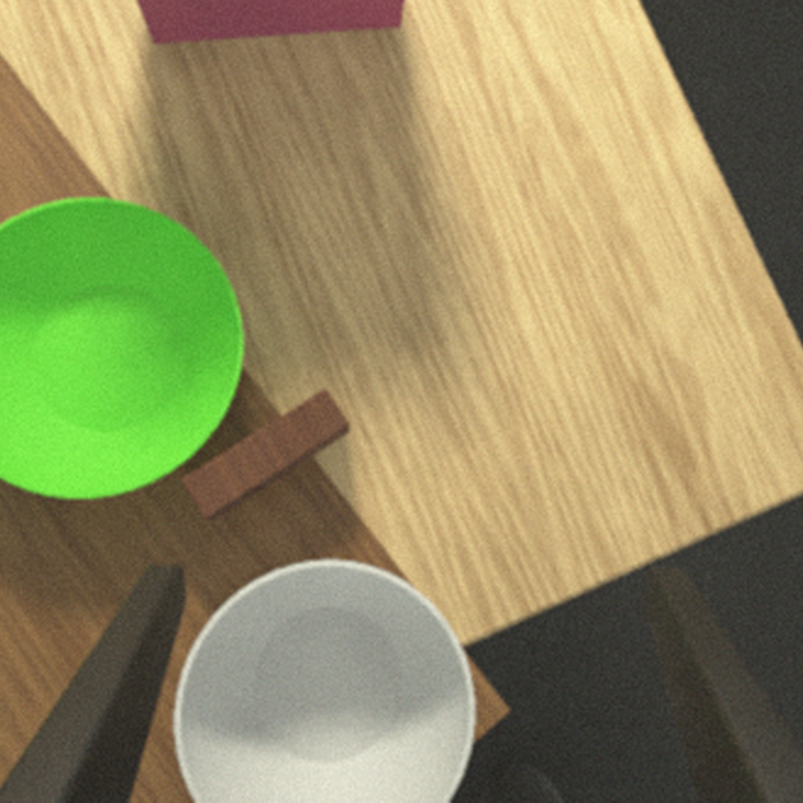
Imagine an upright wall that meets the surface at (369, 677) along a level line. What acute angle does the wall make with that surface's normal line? approx. 0 degrees
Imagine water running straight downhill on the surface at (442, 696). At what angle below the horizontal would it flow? approx. 66 degrees
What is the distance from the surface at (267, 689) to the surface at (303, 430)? approx. 10.1 cm
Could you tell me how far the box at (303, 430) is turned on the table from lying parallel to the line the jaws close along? approx. 34 degrees
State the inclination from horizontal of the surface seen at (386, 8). approx. 90 degrees
